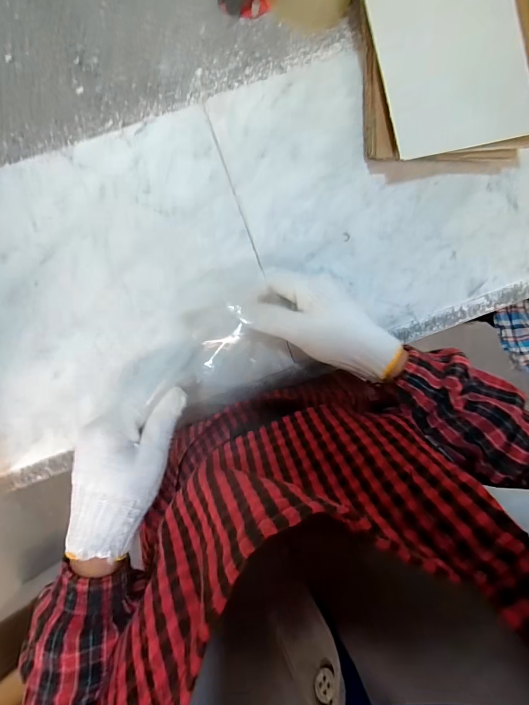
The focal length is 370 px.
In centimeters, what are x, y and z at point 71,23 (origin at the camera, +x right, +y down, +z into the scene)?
(-20.5, -35.2, 36.5)

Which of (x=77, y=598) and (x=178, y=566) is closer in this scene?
(x=178, y=566)

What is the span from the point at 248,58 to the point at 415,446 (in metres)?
0.430

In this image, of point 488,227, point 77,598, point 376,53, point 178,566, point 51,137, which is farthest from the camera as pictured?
point 488,227

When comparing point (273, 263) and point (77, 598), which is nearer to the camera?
point (77, 598)

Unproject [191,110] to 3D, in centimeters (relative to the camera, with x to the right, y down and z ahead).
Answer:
(-8.0, -26.5, 38.1)

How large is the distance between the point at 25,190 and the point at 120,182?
0.097 metres

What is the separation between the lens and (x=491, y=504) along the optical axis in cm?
18.0

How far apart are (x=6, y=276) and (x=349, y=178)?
0.383 m

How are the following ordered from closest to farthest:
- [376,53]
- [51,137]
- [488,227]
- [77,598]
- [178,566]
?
[178,566] < [77,598] < [376,53] < [51,137] < [488,227]

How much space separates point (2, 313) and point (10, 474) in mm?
176

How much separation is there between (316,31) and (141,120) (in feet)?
0.724

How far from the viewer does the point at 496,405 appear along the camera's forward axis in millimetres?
301

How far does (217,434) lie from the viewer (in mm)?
375

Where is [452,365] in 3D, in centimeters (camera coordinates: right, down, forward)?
(15.4, 0.9, 30.3)

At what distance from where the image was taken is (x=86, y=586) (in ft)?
0.890

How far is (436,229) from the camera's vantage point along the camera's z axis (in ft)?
1.361

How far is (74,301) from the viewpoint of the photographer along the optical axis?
39.0 centimetres

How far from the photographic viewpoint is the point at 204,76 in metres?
0.384

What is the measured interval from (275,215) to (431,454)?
0.287 metres

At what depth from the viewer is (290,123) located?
1.252 ft

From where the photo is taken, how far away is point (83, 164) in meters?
0.375

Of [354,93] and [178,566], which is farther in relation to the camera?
[354,93]
